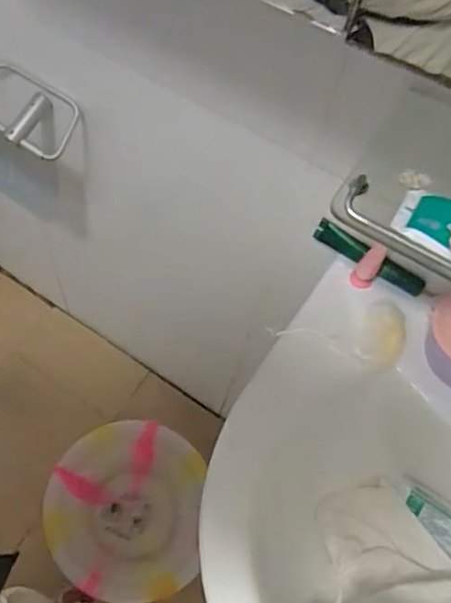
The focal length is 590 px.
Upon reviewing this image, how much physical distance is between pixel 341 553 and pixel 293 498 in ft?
0.223

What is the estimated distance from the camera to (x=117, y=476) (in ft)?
3.950

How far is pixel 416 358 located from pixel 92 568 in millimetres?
785

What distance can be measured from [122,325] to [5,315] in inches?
11.27

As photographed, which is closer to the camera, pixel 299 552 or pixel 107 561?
pixel 299 552

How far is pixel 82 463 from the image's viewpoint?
119.7cm

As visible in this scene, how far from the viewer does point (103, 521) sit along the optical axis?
116.7 cm

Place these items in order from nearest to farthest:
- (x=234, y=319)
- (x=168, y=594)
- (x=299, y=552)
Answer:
(x=299, y=552) < (x=168, y=594) < (x=234, y=319)

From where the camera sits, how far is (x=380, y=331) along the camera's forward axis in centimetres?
58.6

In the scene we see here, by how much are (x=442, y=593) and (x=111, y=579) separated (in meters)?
0.708

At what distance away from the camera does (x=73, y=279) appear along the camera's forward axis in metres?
1.277

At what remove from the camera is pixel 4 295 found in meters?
1.351

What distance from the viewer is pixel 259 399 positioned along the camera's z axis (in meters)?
0.575

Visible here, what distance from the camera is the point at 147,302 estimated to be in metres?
1.274

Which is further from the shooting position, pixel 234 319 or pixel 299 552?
pixel 234 319

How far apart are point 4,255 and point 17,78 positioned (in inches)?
25.46

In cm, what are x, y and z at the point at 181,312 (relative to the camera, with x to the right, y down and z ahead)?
(-10.2, 2.5, 126.9)

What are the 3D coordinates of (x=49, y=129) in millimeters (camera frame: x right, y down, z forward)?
(-244, -235, 796)

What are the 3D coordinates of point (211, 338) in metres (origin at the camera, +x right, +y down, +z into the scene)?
(-0.038, 0.080, 1.274)

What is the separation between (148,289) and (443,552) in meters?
0.773

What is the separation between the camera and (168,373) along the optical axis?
135.8cm

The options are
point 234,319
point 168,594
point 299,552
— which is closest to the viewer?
point 299,552
